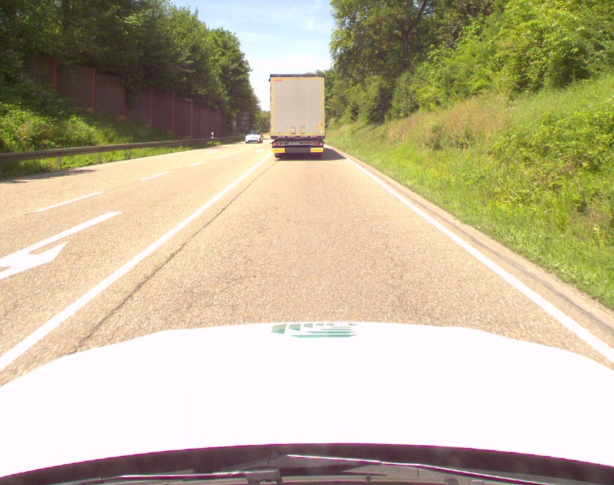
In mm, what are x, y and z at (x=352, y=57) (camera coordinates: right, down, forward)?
(4473, -17823, 49532)

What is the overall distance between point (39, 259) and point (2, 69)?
2413 centimetres

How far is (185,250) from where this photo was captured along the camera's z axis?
6.82 m

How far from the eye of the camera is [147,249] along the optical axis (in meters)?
6.79

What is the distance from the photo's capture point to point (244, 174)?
17.2 m

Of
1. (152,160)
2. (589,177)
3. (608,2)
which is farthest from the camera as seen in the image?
(152,160)

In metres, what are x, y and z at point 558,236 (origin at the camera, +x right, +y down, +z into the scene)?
(3.40, -0.11, 7.30)

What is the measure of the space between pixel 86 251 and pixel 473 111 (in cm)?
1382

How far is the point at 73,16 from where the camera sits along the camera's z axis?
33077 millimetres

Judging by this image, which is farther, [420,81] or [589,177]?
[420,81]

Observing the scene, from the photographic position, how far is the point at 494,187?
35.8 feet

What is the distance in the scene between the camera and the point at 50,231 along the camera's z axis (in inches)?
318

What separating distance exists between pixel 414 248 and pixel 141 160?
2119cm

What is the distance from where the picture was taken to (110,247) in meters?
6.95

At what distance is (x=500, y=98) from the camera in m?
16.4

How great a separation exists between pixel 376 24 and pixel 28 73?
25177 mm

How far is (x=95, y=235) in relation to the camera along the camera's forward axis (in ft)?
25.4

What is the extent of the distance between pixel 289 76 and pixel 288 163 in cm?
420

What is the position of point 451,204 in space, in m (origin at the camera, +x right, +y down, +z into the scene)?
(2.68, -0.72, 9.95)

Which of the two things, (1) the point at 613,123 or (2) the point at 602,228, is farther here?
(1) the point at 613,123

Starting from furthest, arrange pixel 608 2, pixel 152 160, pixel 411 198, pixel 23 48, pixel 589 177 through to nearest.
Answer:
pixel 23 48 > pixel 152 160 > pixel 608 2 > pixel 411 198 > pixel 589 177

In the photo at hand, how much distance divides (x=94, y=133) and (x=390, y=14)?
22.1 meters

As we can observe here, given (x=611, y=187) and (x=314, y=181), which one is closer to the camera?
(x=611, y=187)
